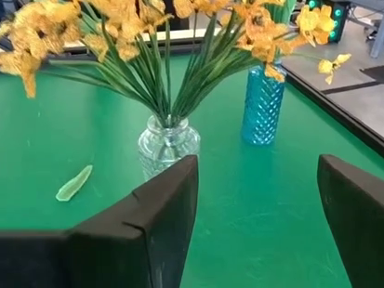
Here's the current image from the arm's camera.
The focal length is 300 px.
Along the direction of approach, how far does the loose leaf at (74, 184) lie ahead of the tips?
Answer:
239 millimeters in the pointing direction.
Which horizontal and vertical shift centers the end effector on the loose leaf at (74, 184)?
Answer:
You'd go 210 millimeters left and 163 millimeters down.
